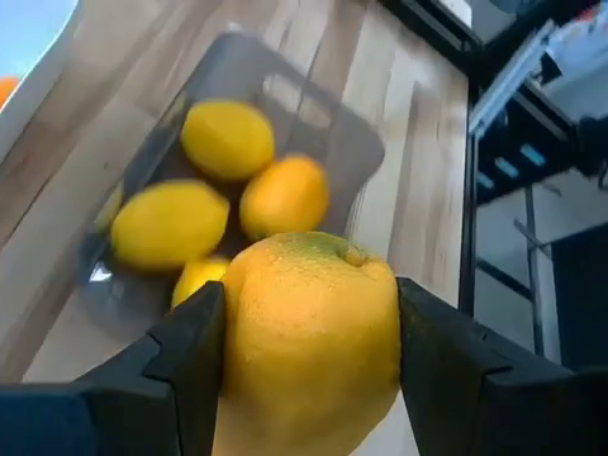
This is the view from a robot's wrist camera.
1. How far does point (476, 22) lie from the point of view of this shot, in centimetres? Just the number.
62.8
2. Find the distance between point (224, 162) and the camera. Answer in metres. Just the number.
0.281
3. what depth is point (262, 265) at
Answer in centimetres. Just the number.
9.5
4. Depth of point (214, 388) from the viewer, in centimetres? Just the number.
8.6
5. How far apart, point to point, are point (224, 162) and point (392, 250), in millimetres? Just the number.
187
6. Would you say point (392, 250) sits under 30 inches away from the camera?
Yes
